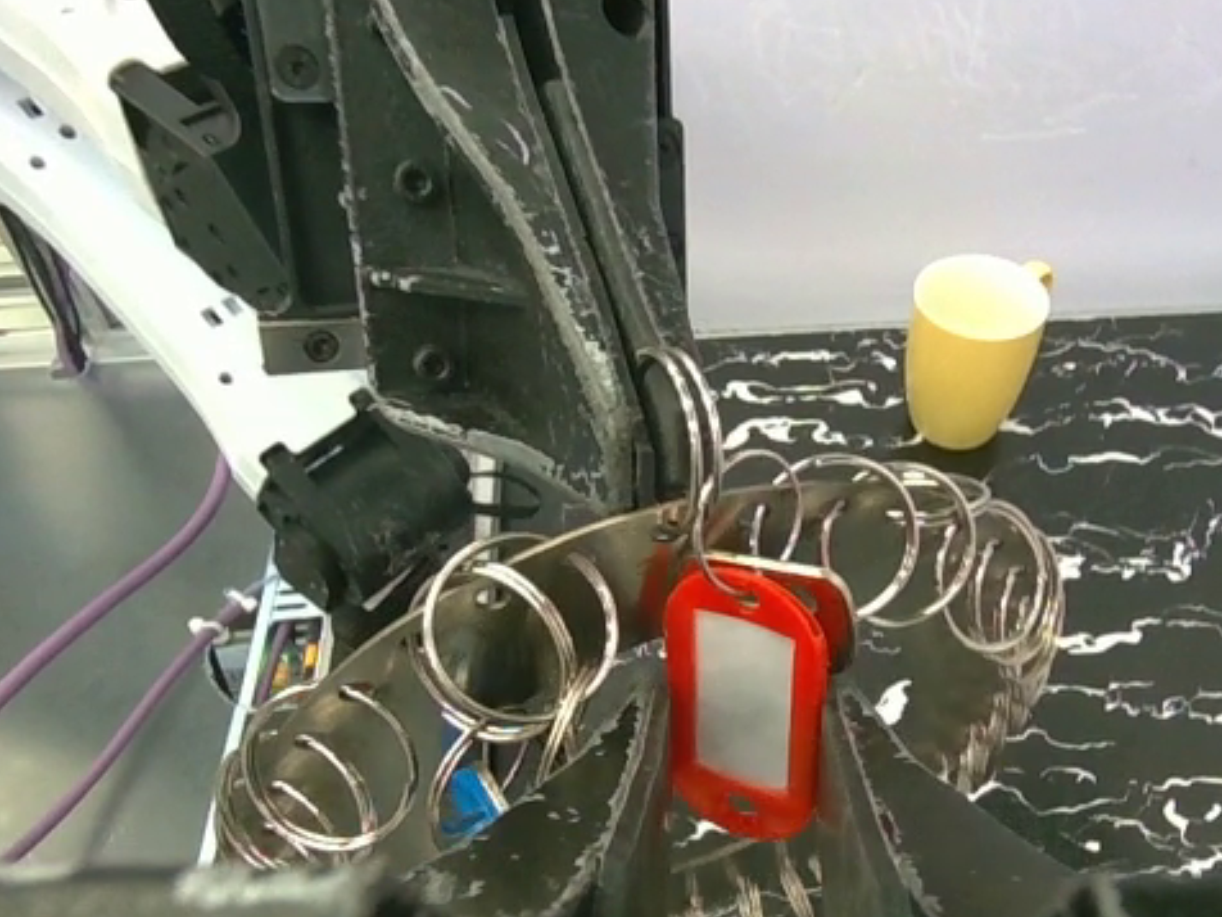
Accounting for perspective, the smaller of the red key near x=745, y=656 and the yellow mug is the red key.
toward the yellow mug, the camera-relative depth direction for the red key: farther
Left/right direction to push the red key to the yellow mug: right.
